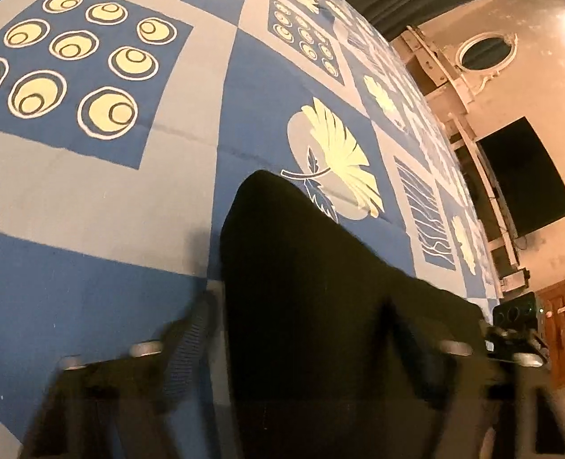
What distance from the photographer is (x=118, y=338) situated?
0.082 meters

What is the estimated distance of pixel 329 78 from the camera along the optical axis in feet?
1.030

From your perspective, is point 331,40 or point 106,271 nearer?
point 106,271

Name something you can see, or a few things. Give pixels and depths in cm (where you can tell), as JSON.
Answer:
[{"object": "pants", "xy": [325, 303]}, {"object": "blue patterned bedspread", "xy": [75, 201], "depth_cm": 8.7}]

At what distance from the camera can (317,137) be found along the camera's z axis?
22.9cm

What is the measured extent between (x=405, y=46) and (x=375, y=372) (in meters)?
3.036

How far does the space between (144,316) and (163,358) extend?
0.032 metres

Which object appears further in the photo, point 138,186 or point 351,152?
point 351,152

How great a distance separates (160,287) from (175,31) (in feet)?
0.615

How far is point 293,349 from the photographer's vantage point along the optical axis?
0.281 feet

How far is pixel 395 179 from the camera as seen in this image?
32.2 centimetres

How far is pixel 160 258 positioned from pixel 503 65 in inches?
118.62

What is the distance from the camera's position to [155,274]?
0.102 metres

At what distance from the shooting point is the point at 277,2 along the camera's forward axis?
328 mm

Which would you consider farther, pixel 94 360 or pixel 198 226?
pixel 198 226

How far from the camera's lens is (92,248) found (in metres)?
0.087

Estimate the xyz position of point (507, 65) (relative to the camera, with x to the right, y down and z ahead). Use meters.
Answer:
(2.109, -1.548, 1.564)

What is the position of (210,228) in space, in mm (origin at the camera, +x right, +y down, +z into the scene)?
(-34, 0, 128)
